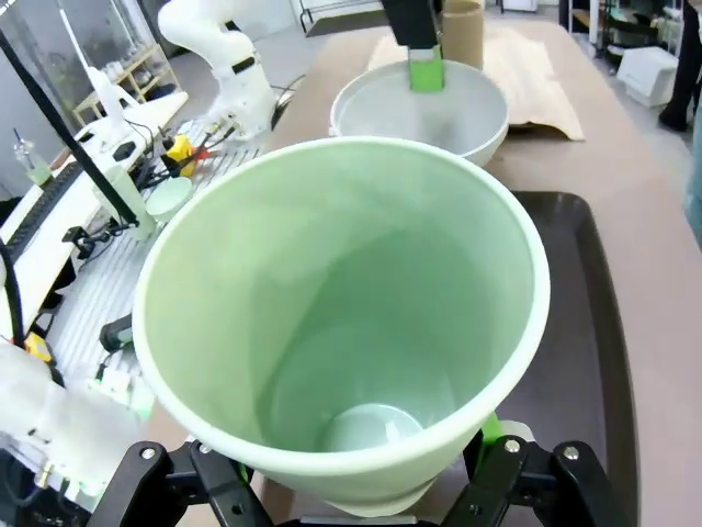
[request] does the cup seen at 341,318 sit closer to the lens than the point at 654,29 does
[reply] Yes.
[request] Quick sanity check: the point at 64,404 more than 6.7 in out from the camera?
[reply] Yes.
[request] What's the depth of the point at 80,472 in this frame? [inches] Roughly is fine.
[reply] Looks like 16 in.
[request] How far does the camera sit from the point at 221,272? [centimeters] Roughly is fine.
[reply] 12 cm from the camera.
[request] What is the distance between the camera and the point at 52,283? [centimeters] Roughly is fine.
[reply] It's about 70 cm away.
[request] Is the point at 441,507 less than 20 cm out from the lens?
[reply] No.
